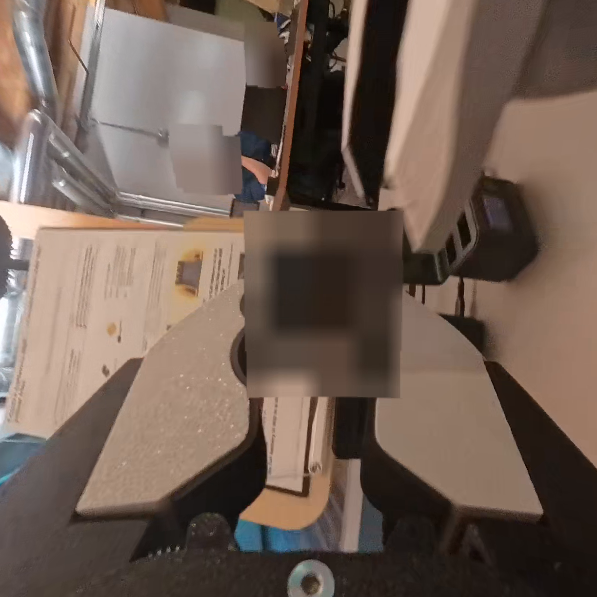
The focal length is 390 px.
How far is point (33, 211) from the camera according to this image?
2.619 metres

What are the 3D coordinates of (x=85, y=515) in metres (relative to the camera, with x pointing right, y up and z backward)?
(-0.032, -0.033, -0.060)

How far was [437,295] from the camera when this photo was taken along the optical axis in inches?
16.13

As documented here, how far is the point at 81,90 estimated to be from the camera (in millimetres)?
4308

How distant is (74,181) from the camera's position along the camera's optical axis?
352.6 centimetres

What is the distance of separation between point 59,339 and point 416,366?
0.577 metres

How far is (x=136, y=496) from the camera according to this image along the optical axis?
0.062 meters

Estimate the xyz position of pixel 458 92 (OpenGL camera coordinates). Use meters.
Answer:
(0.030, 0.038, -0.073)

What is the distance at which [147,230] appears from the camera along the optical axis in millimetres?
522

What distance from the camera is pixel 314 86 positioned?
191.5 centimetres

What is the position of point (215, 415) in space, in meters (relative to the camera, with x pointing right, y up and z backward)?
(-0.016, -0.023, -0.077)

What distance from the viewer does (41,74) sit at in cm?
329.5

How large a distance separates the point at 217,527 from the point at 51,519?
0.082ft

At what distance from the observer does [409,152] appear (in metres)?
0.086
